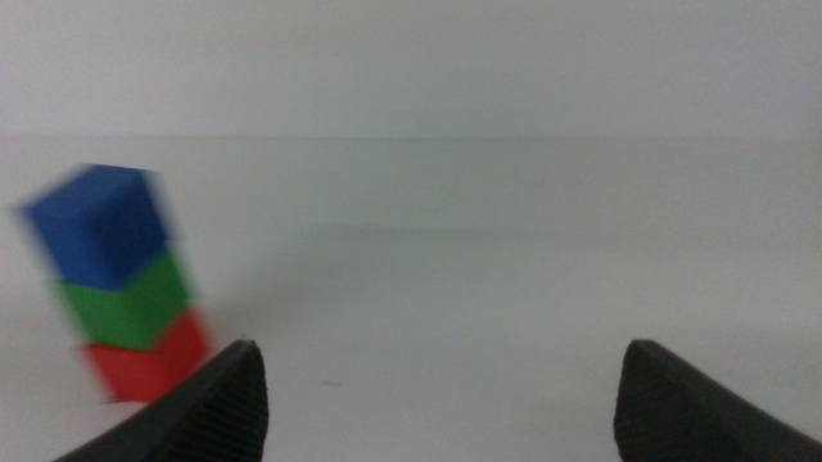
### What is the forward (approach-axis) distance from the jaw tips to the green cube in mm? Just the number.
196

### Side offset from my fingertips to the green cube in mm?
172 to the left

